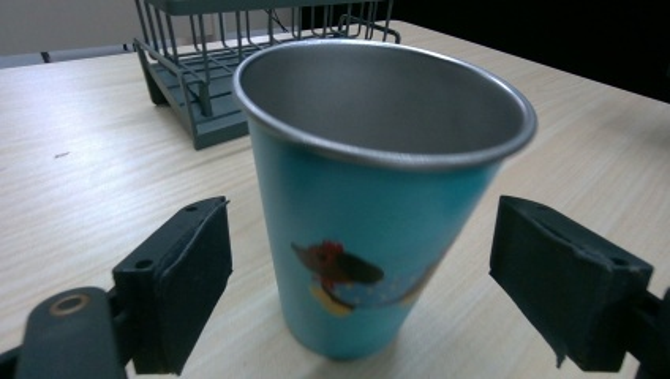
**Question:** i need the depth for the point at <191, 155>
[cm] Round it.
**Answer:** ~26 centimetres.

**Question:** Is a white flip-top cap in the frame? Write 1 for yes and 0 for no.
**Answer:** 0

**Question:** Distance of the point at <184, 352> from the lens? [cm] Round it.
**Answer:** ~7 centimetres.

